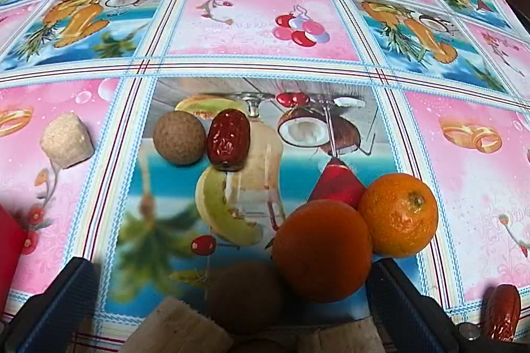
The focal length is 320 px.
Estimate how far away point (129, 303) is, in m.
0.104
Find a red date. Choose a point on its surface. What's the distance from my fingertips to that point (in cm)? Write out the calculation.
Where the fingertips would meet: pixel (230, 256), depth: about 13.1 cm
Red date: pixel (228, 139), depth: about 12.8 cm
Forward = object depth - fingertip depth = 12.8 - 13.1 = -0.3 cm
Right of the fingertips: about -0.1 cm
Down from the fingertips: about -4.8 cm
Total distance = sqrt(forward^2 + right^2 + down^2) = sqrt((-0.3)^2 + (-0.1)^2 + (-4.8)^2) = 4.8 cm
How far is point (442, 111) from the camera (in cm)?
16.2
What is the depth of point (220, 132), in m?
0.129
